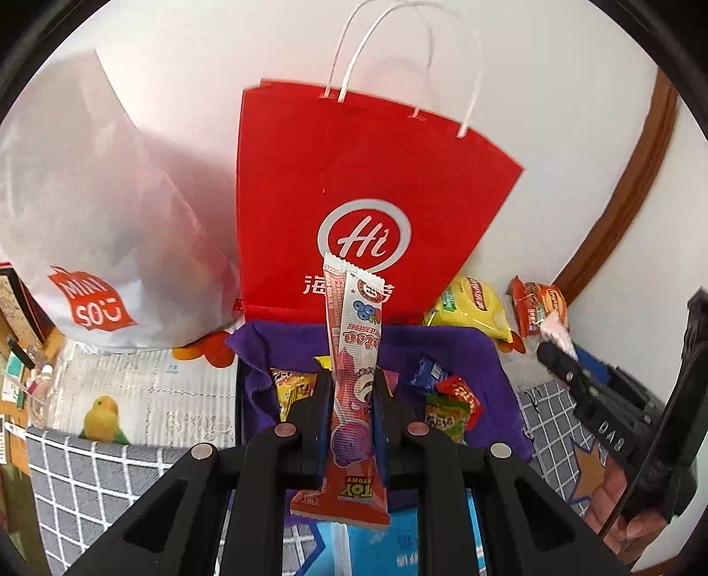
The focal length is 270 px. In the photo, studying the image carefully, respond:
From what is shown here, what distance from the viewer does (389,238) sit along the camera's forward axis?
23.8 cm

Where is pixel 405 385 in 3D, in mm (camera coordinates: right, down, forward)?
(69, 94, 317)

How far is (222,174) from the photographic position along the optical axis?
0.873ft

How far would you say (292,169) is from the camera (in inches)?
6.91

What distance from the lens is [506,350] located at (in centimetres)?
41.4

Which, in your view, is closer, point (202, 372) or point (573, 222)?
point (202, 372)

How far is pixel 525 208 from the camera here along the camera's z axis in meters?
0.375

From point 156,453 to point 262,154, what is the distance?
28.1 cm

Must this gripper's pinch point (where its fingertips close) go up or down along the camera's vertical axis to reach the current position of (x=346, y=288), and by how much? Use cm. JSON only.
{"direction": "up", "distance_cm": 4.3}

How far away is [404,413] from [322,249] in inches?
7.26

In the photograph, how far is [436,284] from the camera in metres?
0.290

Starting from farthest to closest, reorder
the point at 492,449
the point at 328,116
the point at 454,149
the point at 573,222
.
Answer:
the point at 573,222, the point at 454,149, the point at 328,116, the point at 492,449

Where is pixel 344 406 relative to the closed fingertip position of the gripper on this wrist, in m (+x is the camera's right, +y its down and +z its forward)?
(-0.001, 0.002, -0.034)

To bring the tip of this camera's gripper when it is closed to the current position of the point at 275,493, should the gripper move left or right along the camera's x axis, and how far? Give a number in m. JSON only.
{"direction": "left", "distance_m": 0.017}

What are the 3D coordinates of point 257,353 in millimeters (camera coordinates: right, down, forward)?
(-98, 49, 280)

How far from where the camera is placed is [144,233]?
161 millimetres

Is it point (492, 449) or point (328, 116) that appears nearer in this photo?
point (492, 449)

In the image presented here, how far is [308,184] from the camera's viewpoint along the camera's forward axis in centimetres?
18.8

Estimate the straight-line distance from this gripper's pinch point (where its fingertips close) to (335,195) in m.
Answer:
0.140

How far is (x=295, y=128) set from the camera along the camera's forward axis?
0.150 metres

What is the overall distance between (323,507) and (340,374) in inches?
2.07

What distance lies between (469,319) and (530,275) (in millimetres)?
278

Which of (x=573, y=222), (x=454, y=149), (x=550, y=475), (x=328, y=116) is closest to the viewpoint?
(x=328, y=116)

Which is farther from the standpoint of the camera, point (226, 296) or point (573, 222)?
point (573, 222)

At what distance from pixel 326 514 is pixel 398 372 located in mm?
259

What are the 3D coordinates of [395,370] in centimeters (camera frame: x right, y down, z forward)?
(5.8, 7.7, 33.1)

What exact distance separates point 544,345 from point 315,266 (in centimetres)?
21.1
